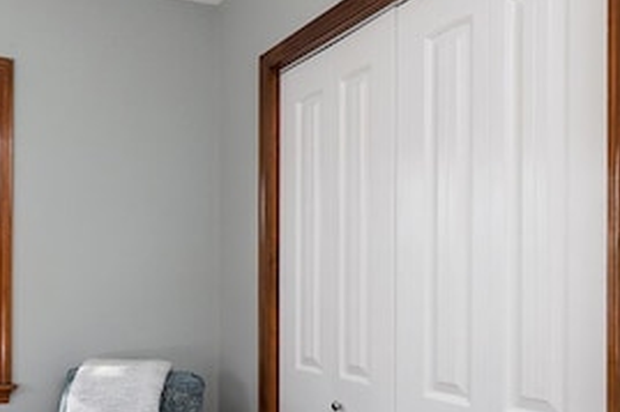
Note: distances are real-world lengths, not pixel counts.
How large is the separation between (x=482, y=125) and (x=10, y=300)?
1790 millimetres

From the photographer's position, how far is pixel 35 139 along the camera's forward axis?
2555 millimetres

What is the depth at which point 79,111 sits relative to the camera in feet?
8.75

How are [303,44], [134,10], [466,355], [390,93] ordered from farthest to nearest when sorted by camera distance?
1. [134,10]
2. [303,44]
3. [390,93]
4. [466,355]

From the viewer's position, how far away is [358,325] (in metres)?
2.10

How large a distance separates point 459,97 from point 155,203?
4.74ft

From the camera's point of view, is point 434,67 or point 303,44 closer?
point 434,67

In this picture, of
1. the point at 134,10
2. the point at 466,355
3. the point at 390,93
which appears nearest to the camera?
the point at 466,355

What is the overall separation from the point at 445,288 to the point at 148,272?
1398 millimetres

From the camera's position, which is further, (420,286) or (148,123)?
(148,123)

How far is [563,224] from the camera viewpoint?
1.53 m

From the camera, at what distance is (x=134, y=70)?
9.24 ft

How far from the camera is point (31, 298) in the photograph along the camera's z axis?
248 cm

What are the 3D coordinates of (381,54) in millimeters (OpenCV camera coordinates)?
(188, -432, 2093)

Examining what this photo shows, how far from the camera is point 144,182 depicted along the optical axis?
2.78 m

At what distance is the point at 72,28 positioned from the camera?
2693 mm

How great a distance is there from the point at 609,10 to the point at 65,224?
196 centimetres

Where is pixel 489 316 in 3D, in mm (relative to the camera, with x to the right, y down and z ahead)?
(411, 270, 1665)

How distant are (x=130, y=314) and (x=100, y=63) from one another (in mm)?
1045

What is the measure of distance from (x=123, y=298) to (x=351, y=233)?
107 cm

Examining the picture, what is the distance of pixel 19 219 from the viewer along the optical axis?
8.14ft

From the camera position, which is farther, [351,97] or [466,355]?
[351,97]

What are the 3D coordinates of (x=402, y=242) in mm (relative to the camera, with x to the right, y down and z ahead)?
(243, 112, 1953)
